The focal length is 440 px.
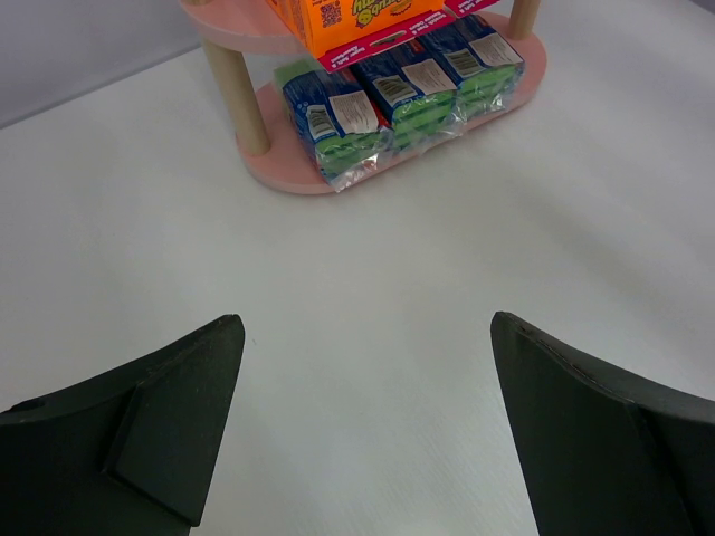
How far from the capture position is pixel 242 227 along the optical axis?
0.459 meters

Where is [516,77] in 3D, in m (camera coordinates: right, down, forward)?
(0.155, -0.194, 0.439)

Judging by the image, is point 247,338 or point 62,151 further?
point 62,151

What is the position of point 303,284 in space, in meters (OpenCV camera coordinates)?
(-0.058, 0.015, 0.427)

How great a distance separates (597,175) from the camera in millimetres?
475

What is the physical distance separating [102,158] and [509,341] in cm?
54.3

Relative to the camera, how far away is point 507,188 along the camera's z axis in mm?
471

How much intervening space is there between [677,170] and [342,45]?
1.337 ft

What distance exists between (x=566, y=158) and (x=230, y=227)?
379 millimetres

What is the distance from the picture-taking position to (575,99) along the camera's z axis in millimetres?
530

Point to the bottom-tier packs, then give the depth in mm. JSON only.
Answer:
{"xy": [391, 89], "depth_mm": 412}

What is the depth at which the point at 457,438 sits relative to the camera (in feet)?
1.172

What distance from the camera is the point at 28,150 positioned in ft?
1.714

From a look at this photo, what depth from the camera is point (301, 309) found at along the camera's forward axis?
16.31 inches

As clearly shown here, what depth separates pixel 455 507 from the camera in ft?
1.096

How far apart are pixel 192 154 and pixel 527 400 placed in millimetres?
493

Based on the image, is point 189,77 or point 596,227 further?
point 189,77

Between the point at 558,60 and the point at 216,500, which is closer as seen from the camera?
the point at 216,500
